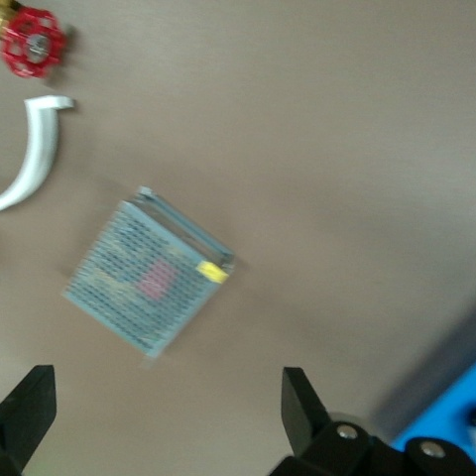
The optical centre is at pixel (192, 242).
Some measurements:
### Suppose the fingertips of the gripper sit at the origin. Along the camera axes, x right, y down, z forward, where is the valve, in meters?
(-0.106, -0.207, 0.112)

